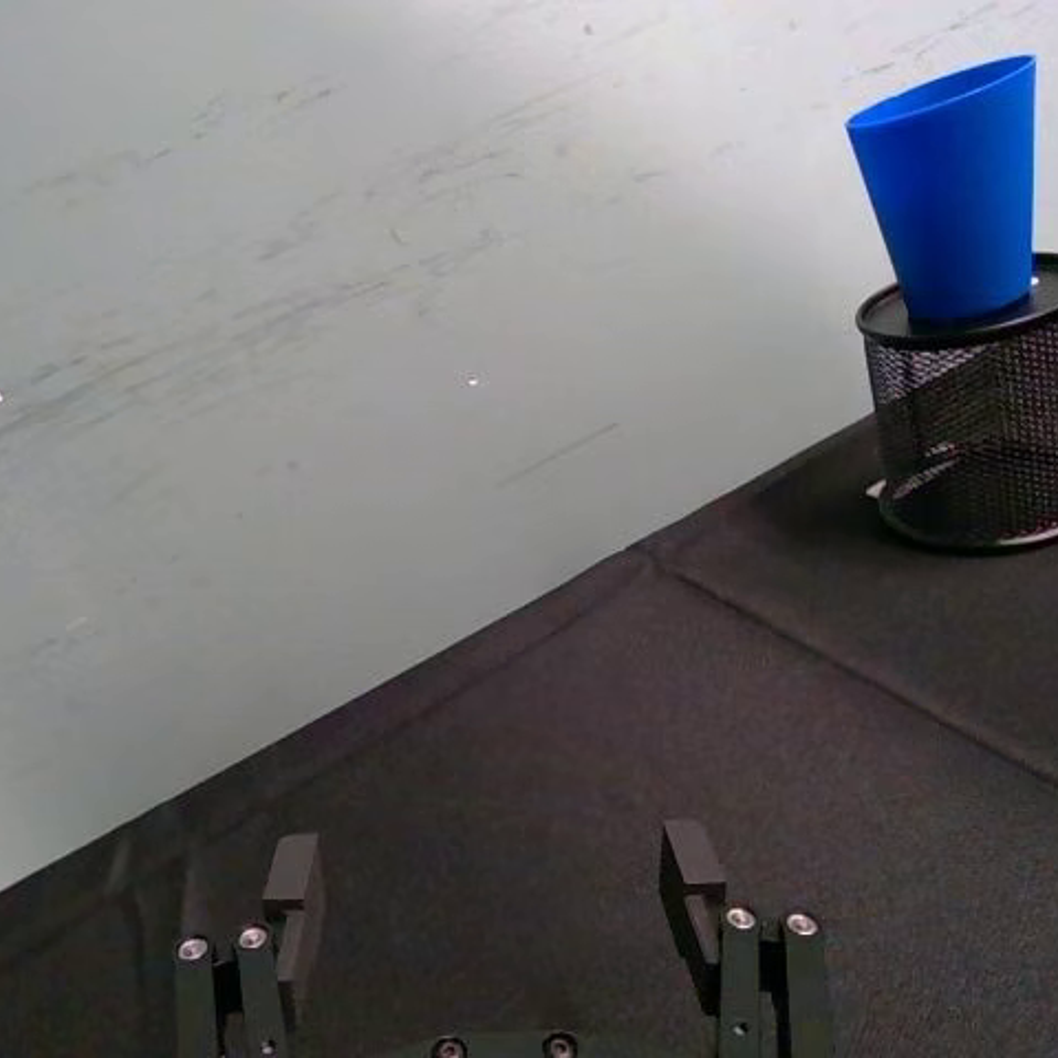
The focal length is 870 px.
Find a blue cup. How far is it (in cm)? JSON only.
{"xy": [942, 148], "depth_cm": 30.3}
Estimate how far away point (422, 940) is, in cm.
29.1
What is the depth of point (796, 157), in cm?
72.1
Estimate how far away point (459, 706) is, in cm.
39.9
